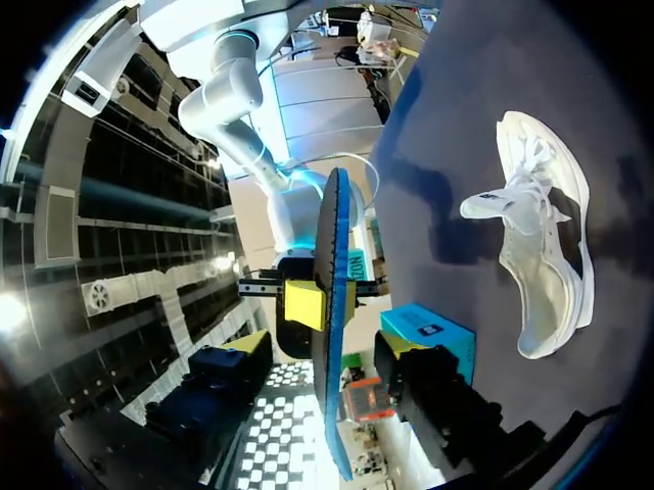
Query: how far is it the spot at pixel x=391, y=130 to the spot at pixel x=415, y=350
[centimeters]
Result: 70.4
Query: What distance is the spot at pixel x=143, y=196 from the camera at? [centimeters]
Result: 343.0
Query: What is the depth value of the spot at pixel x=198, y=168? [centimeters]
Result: 557.8
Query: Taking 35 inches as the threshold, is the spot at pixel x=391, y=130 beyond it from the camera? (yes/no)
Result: no
